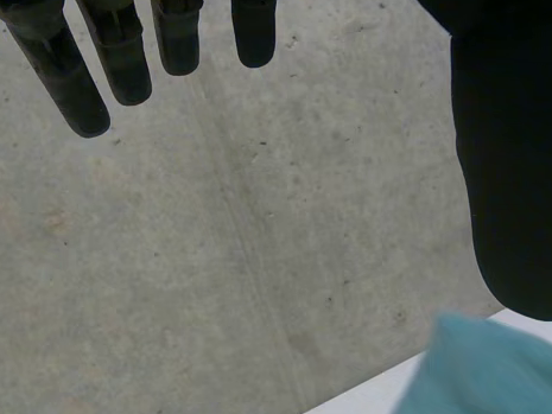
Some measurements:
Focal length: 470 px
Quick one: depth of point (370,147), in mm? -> I'd say 806mm.
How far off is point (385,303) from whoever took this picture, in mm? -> Its depth is about 791mm.
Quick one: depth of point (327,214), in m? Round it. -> The depth is 0.77m.
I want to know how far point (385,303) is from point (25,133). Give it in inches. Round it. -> My estimate is 24in.
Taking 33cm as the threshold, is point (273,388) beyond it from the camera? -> Yes
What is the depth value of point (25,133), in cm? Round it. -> 63cm or so.
